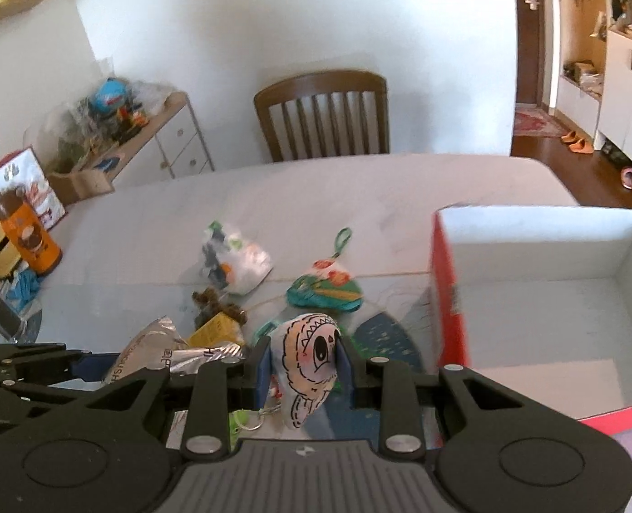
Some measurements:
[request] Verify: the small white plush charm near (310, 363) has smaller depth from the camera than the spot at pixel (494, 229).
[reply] Yes.
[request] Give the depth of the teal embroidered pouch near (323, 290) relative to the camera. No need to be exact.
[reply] 0.36 m.
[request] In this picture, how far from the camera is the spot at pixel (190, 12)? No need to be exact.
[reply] 0.94 m.
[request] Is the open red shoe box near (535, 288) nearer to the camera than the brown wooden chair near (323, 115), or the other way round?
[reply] The open red shoe box.
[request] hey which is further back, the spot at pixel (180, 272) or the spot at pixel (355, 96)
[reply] The spot at pixel (355, 96).
